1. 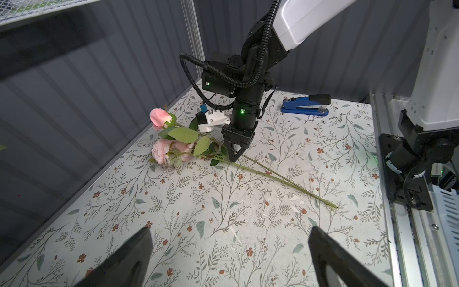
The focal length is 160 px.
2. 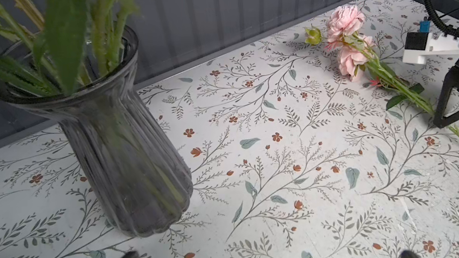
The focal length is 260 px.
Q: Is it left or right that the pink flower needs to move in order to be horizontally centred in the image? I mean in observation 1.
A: Right
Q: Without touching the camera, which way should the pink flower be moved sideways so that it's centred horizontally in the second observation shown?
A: Left
